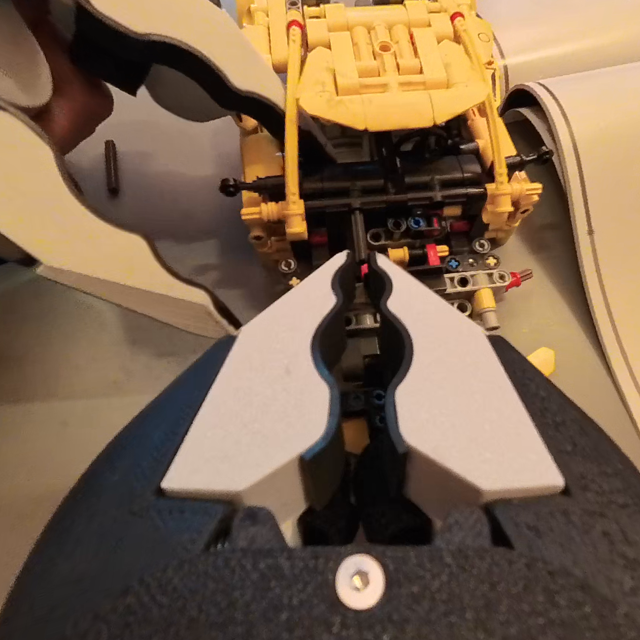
Estimate the distance that separates the spot at (439, 493) and the spot at (71, 459). Report lengths in m. No need to be exact.
0.16
What's the camera-distance offset of the spot at (71, 459) beyond the spot at (325, 58) (m)? No need to be exact.
0.03
Tell me whether the spot at (80, 113) is closer to the camera than the spot at (469, 356). Write 1 for yes and 0 for no.
0
Identify whichever of the spot at (37, 553) and the spot at (377, 398) lies farther from the camera.
spot at (377, 398)
Camera distance of the spot at (439, 493) (m)? No need to be exact.
0.07
